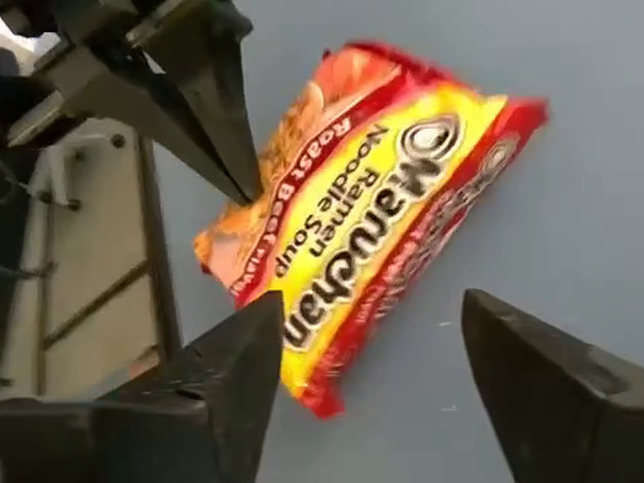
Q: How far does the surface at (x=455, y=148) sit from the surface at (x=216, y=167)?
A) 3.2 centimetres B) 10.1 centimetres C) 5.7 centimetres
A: B
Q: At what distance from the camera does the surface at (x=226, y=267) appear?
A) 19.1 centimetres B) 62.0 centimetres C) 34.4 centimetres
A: A
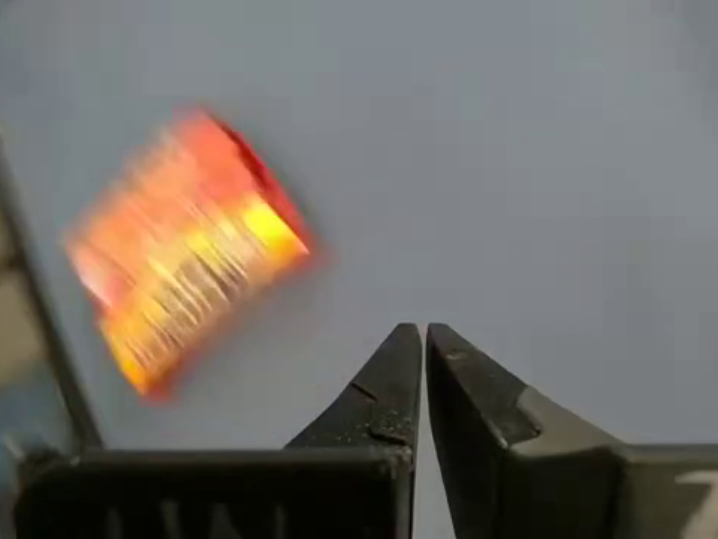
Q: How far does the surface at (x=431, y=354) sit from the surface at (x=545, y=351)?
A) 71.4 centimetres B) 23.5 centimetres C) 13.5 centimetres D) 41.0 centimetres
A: C
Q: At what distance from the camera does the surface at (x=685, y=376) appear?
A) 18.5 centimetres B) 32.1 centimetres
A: A
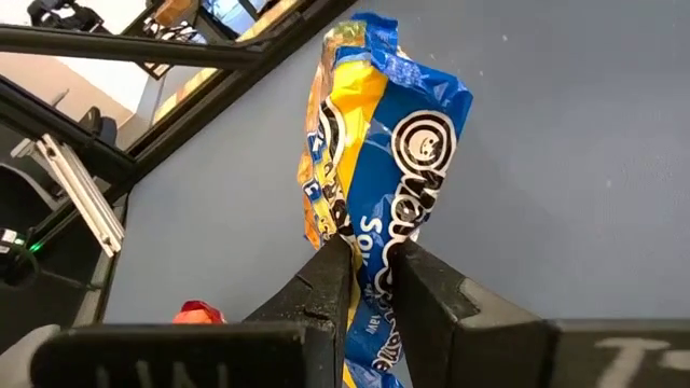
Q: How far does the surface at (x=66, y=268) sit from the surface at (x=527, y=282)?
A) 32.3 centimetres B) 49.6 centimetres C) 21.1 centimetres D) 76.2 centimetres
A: B
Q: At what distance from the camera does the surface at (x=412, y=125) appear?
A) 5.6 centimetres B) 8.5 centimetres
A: B
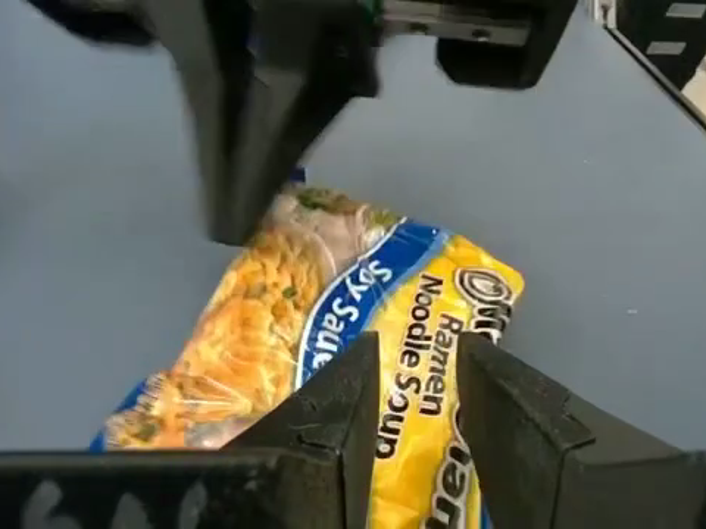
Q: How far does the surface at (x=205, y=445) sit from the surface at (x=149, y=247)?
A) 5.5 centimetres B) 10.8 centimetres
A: B
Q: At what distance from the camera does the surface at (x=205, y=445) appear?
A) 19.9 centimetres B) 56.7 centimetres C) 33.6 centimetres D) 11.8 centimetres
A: D
